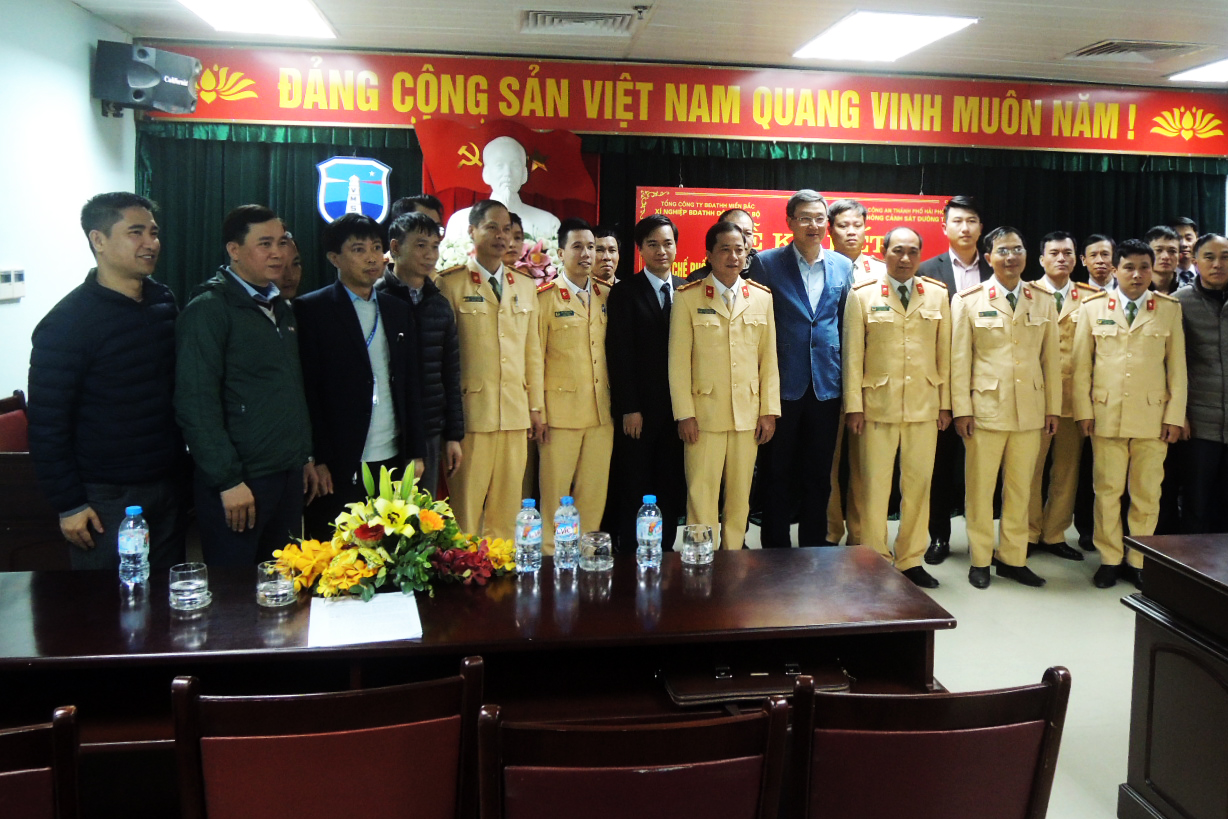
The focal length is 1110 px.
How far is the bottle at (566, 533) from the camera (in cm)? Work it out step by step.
Opposite edges: (567, 495), (566, 570)
Physical size ≈ 17.9 cm
Size in pixels = √((567 - 566)² + (570 - 495)²) = 75 px
Depth = focal length · physical size / size in pixels = 1110 · 17.9 / 75 = 264.9 cm
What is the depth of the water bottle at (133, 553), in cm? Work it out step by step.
Opposite edges: (132, 505), (132, 592)
Physical size ≈ 19.2 cm
Size in pixels = 592 - 505 = 87 px
Depth = focal length · physical size / size in pixels = 1110 · 19.2 / 87 = 245.0 cm
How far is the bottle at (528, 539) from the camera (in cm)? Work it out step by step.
Opposite edges: (528, 498), (527, 572)
Physical size ≈ 17.2 cm
Size in pixels = √((528 - 527)² + (572 - 498)²) = 74 px
Depth = focal length · physical size / size in pixels = 1110 · 17.2 / 74 = 258.0 cm
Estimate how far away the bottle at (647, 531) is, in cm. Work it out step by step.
Opposite edges: (649, 494), (649, 568)
Physical size ≈ 17.3 cm
Size in pixels = 568 - 494 = 74 px
Depth = focal length · physical size / size in pixels = 1110 · 17.3 / 74 = 259.5 cm
